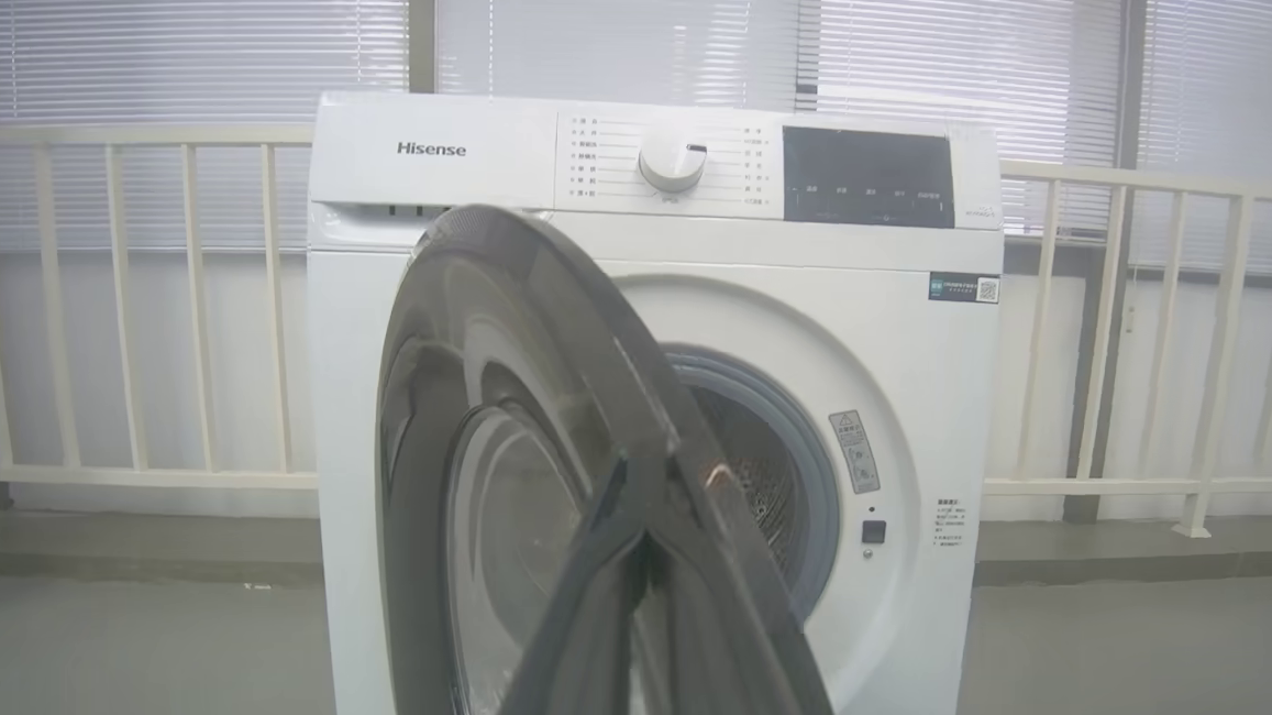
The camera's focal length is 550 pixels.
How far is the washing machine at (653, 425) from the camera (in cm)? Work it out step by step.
Real size: about 55.3 cm
Edge pixels: (316, 425), (987, 425)
Size in pixels = 987 - 316 = 671 px
Depth = focal length * real size / size in pixels = 550 * 55.3 / 671 = 45.3 cm
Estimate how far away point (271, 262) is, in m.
1.038
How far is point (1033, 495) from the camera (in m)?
1.361
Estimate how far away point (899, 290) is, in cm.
44.4
